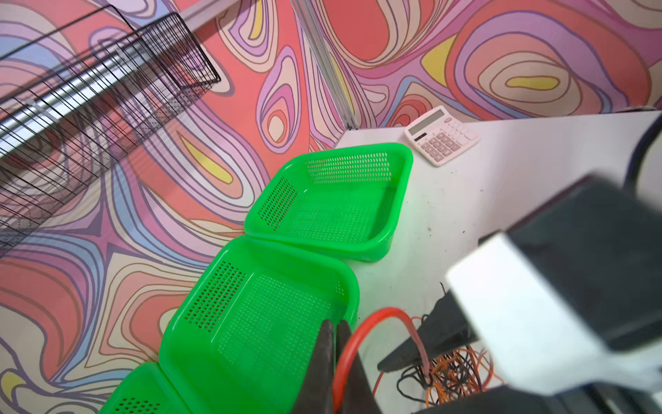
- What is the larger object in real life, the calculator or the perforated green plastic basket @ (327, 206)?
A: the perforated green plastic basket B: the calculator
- A: the perforated green plastic basket
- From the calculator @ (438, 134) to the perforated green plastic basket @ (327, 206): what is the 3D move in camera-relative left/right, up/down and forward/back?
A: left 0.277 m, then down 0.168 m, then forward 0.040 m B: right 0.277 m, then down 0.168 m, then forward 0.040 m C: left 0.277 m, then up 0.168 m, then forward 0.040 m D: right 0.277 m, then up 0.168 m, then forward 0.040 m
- A: left 0.277 m, then down 0.168 m, then forward 0.040 m
